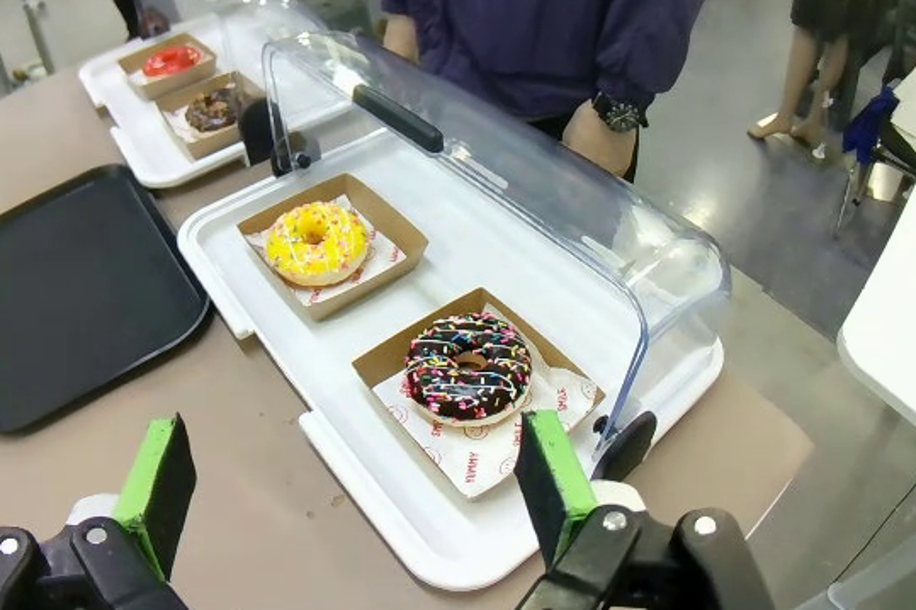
Is the yellow donut neither right of the centre nor in the exact middle of the photo?
A) no B) yes
B

To make the centring error on the yellow donut worse, should the camera be rotated left or right?
A) right B) left
A

